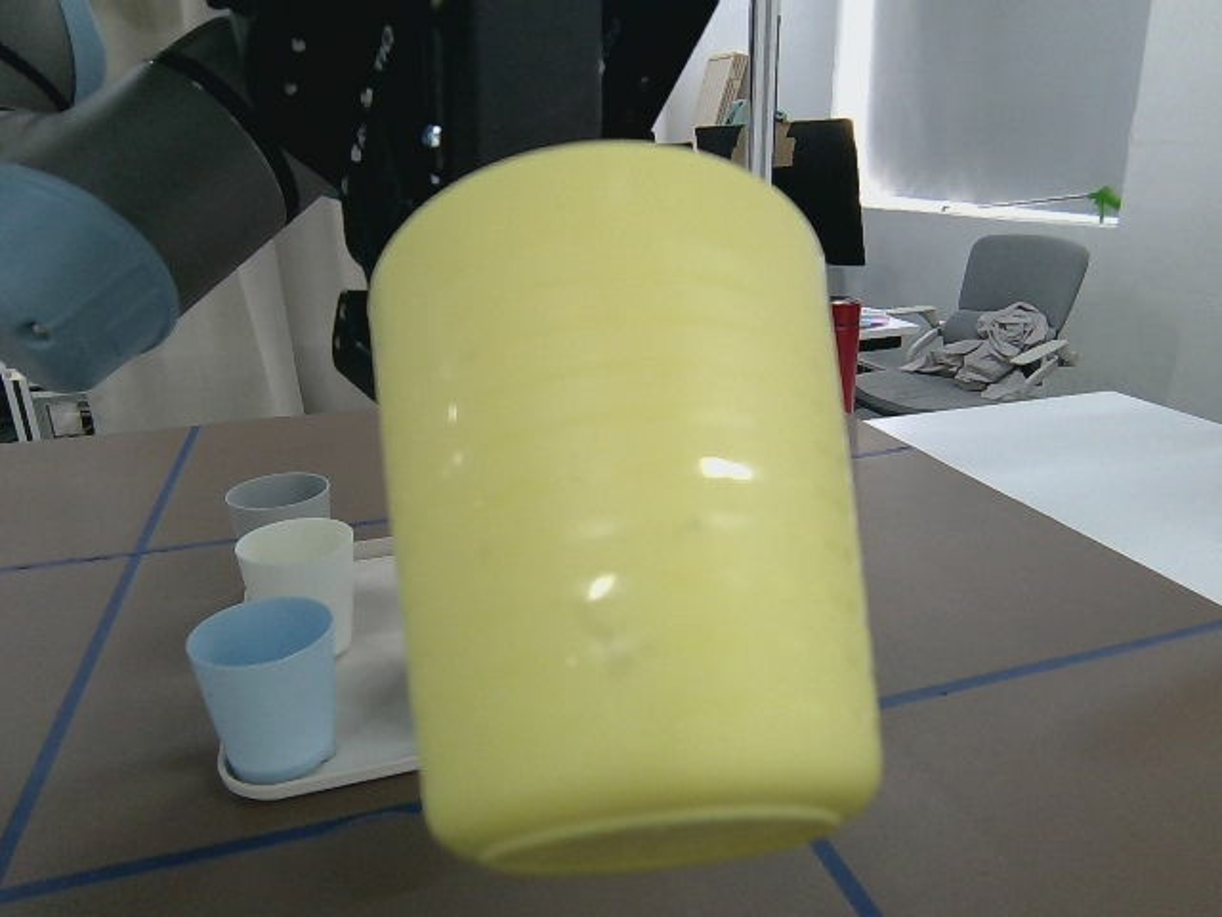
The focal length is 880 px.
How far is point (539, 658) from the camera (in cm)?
10.2
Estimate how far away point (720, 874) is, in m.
0.43
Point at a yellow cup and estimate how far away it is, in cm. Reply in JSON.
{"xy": [625, 526], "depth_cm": 10.4}
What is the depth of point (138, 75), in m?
0.29
